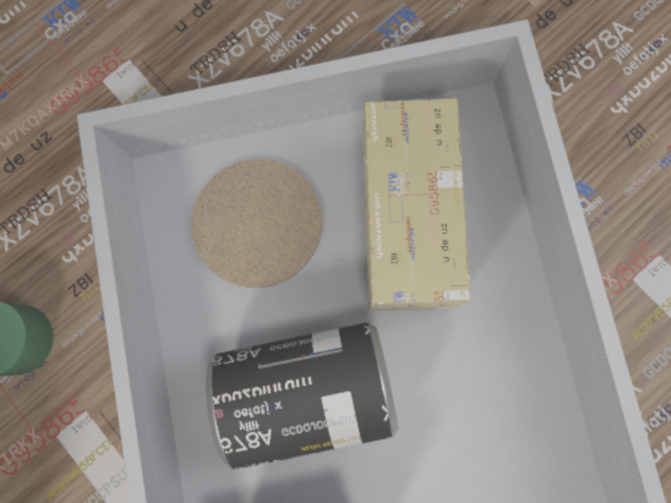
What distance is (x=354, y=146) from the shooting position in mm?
470

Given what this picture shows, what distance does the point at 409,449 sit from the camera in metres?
0.43

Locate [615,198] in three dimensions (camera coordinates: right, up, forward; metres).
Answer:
(0.205, 0.039, 0.460)

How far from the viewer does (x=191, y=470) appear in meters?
0.44

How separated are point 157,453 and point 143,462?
0.085 ft

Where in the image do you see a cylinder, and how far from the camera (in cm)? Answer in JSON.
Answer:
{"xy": [1, 339], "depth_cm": 42.0}

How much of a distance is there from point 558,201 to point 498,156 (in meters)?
0.08

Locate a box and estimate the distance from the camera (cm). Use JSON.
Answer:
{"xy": [414, 206], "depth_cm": 38.2}

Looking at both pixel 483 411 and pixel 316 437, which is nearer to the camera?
pixel 316 437

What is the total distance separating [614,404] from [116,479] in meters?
0.33

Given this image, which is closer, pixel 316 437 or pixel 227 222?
pixel 316 437

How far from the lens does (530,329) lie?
44.4 cm

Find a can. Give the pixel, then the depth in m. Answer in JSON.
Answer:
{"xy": [300, 397], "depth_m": 0.370}

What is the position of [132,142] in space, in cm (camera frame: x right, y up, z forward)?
(-14.5, 7.8, 44.4)

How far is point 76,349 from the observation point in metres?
0.46

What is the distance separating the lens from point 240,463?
15.05 inches

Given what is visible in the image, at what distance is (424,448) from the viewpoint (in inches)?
17.11

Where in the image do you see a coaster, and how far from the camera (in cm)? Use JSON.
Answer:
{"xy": [256, 223], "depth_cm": 45.9}

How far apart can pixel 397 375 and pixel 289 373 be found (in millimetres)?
99

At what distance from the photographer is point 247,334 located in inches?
17.74
